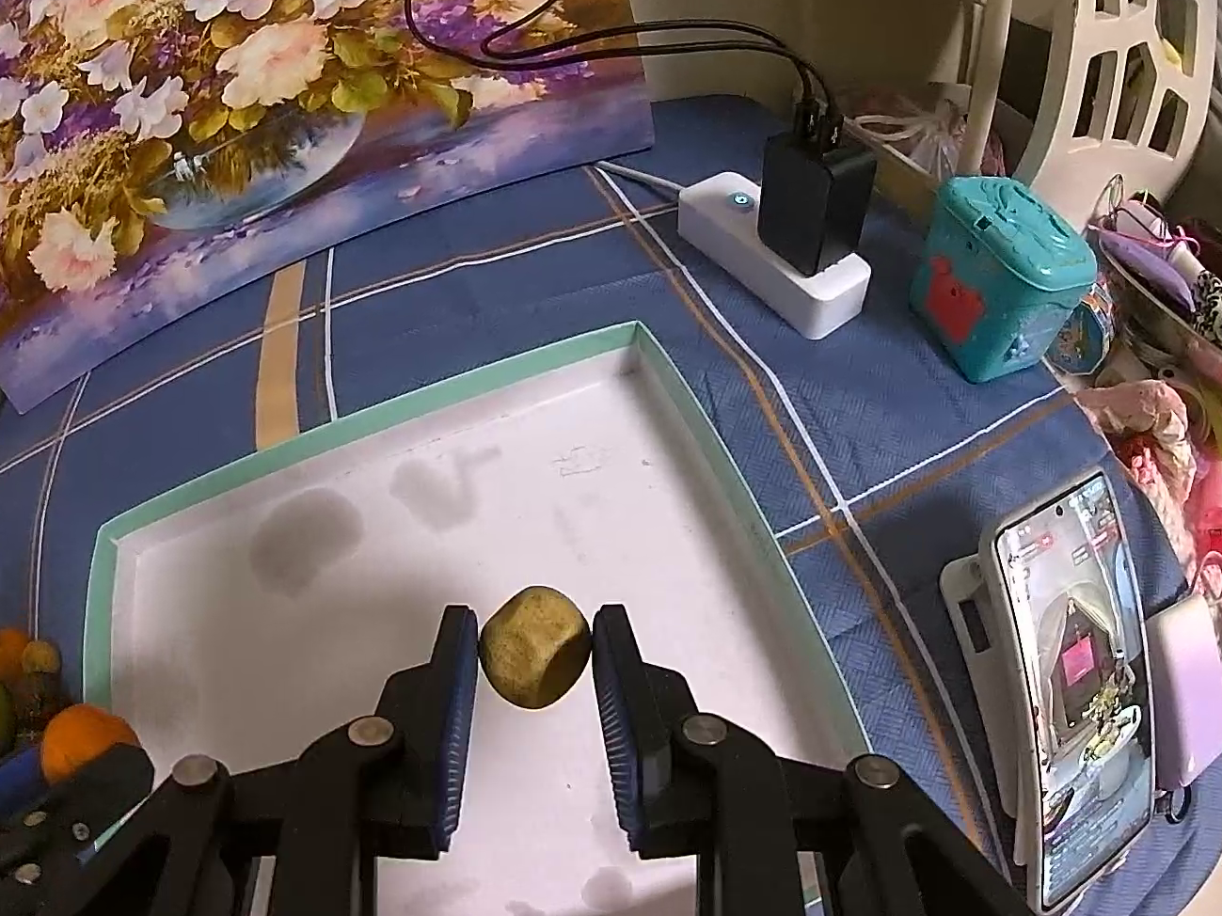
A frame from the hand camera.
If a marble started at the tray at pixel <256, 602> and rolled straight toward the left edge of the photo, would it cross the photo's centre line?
No
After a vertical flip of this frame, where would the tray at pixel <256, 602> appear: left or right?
Left
